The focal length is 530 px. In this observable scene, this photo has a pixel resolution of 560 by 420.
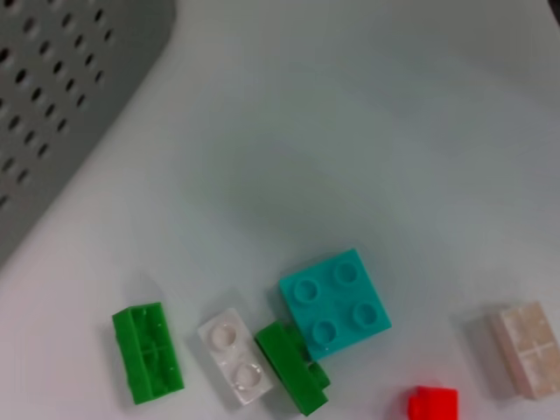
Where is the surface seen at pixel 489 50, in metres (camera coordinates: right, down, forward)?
(0.089, -0.068, 0.222)

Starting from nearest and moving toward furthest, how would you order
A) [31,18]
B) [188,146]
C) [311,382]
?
[31,18], [311,382], [188,146]

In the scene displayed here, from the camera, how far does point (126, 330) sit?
0.18 meters

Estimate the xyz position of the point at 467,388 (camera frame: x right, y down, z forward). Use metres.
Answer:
(0.068, 0.062, 0.190)

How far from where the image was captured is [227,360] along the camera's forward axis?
0.18 m

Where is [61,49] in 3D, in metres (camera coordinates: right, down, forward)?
(-0.060, -0.046, 0.152)

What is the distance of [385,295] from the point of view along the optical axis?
0.20m

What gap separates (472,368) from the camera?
0.19m

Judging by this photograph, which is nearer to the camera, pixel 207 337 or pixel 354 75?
pixel 207 337

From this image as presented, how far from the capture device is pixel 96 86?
0.18m

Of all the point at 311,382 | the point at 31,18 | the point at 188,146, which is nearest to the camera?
the point at 31,18

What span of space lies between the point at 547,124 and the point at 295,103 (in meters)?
0.10

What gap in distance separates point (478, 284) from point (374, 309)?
43 millimetres

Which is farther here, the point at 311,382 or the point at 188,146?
the point at 188,146

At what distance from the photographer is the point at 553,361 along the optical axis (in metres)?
0.18

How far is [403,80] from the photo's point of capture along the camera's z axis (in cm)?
21.8

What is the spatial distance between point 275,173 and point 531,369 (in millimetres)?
113

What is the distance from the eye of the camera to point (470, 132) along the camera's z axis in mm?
213

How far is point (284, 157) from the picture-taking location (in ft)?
0.69

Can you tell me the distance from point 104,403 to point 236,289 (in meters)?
0.06

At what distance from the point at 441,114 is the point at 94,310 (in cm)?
15.3

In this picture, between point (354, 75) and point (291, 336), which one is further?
point (354, 75)
